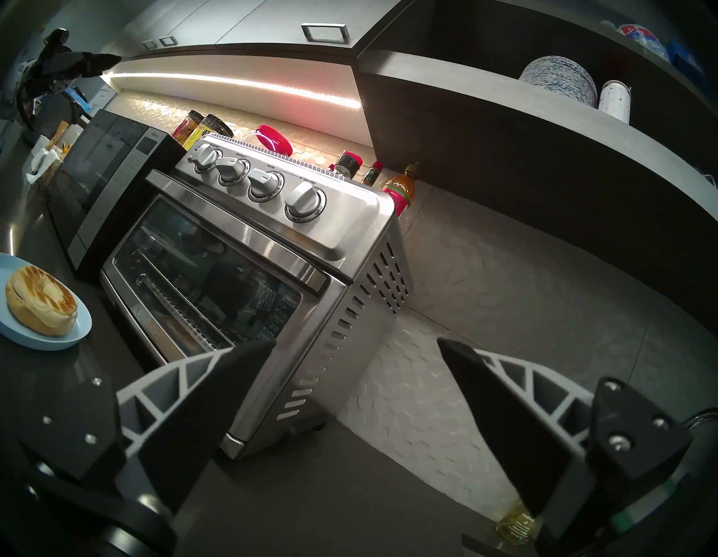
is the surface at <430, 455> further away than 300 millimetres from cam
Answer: Yes
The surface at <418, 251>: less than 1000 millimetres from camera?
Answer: Yes
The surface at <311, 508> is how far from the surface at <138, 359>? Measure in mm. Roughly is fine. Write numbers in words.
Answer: Three hundred millimetres
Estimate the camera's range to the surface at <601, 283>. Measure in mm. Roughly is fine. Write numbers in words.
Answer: Five hundred thirty-four millimetres
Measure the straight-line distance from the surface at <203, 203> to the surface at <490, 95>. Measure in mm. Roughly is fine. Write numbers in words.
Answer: Four hundred sixty-two millimetres
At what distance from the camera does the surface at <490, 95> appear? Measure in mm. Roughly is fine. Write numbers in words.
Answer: Four hundred four millimetres
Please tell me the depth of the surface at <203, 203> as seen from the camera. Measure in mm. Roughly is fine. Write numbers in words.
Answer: Three hundred fifteen millimetres
